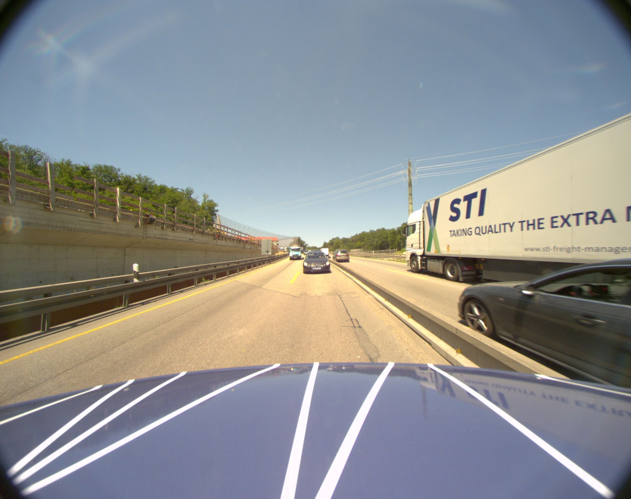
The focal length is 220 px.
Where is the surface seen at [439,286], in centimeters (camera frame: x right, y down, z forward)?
(545, 151, 980)

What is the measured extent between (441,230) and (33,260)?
16.7m

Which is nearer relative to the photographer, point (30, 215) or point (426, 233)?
point (30, 215)

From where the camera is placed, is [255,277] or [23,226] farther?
[255,277]

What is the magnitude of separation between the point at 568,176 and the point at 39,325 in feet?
41.8

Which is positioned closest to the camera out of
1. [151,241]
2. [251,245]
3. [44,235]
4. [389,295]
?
[389,295]

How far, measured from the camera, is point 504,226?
6.90m

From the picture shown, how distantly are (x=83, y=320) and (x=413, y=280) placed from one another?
12.7 m

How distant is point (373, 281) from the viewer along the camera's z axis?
11.5m

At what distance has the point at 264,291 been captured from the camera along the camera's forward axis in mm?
9379

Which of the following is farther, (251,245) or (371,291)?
(251,245)

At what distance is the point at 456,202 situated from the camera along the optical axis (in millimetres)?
9281

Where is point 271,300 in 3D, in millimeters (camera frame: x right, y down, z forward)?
(-1561, 1657, 7643)

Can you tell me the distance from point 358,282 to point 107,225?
1189 cm

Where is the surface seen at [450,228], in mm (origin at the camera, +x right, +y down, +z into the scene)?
(5824, -1012, 9668)

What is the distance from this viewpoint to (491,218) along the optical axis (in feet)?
24.2

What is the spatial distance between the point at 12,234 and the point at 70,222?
64.8 inches

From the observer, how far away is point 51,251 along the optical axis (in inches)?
354

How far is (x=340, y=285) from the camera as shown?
10.3 meters

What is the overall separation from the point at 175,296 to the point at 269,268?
12087mm

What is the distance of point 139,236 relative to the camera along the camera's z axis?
1226cm

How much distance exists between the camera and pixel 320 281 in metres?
11.8

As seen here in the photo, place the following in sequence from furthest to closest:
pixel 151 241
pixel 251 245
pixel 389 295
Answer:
pixel 251 245
pixel 151 241
pixel 389 295
